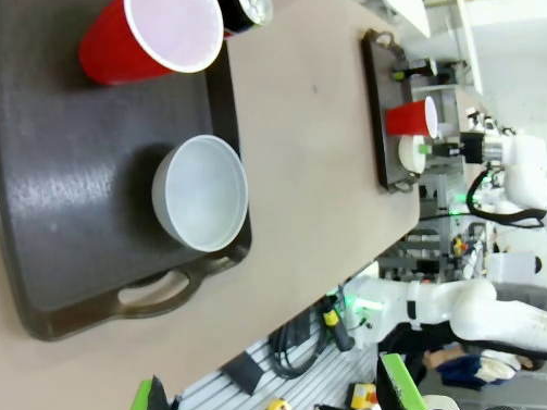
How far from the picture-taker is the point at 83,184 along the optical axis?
1.086 feet

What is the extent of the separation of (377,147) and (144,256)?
0.69 metres

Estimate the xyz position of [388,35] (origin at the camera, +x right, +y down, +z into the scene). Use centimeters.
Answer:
(32.5, -47.3, 100.3)

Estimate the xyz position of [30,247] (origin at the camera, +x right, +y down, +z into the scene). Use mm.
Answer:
(-203, 34, 287)

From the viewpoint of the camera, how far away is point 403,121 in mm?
927

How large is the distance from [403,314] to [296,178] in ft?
2.26

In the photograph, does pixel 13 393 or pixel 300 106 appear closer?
pixel 13 393

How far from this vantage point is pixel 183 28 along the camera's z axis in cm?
31.6

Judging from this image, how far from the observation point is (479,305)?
2.795 ft

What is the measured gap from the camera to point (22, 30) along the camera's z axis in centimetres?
27.0

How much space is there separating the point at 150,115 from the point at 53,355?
259mm

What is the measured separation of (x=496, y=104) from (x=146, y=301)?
5.83 metres

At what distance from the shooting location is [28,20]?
27.3 cm

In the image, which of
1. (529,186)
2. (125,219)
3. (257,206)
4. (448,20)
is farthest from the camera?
(448,20)

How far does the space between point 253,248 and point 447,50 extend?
5.53 metres

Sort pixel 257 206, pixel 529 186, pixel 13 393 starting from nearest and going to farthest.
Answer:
pixel 13 393, pixel 257 206, pixel 529 186

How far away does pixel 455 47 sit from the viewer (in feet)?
15.95

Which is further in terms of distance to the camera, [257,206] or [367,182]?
[367,182]

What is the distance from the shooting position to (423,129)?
897 millimetres

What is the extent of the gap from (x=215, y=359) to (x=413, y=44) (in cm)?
569.4

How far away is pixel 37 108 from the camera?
0.29 metres

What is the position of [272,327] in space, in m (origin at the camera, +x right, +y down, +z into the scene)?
(0.000, 0.186, 0.577)

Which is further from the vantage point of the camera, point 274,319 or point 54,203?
point 274,319
